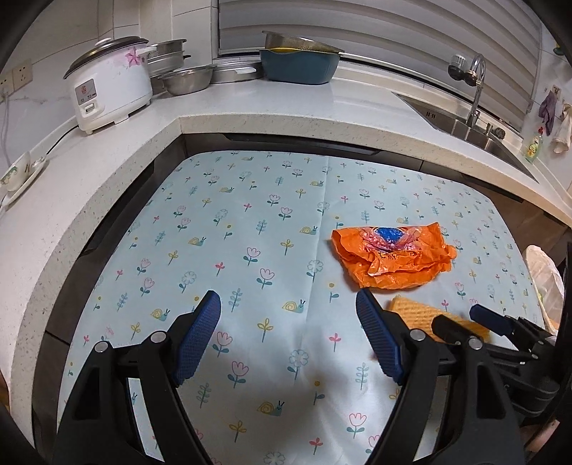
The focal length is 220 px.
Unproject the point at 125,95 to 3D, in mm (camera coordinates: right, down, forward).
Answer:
(-394, -334, 351)

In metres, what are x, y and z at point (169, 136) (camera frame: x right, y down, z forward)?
(-0.220, -0.180, 0.346)

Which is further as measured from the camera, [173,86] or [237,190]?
[173,86]

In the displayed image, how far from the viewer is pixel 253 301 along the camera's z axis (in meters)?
0.20

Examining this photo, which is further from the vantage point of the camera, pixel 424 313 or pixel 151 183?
pixel 151 183

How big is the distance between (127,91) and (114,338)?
0.54 m

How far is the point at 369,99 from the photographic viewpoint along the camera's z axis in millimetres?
497

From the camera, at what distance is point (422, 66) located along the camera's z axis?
0.61 meters

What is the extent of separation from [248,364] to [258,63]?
788mm

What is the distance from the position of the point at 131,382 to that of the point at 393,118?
0.61 metres

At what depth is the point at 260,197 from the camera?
30.4cm

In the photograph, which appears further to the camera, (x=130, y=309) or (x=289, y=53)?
(x=289, y=53)

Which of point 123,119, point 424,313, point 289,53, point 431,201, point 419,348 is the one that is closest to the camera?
point 419,348

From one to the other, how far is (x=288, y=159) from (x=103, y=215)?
12.32 inches

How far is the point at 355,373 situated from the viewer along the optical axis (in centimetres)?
15.4

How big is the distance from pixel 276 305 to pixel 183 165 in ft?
1.06

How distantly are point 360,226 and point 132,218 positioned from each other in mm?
332

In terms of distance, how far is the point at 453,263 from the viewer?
229 mm

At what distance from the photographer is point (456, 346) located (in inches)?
2.52

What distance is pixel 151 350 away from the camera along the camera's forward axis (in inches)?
2.47

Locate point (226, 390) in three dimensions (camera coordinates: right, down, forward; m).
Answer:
(-0.049, 0.131, 0.144)

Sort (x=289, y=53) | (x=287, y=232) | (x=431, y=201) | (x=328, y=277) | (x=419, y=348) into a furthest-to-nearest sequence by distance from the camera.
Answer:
(x=289, y=53)
(x=431, y=201)
(x=287, y=232)
(x=328, y=277)
(x=419, y=348)

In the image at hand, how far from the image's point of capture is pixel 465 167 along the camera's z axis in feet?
1.11
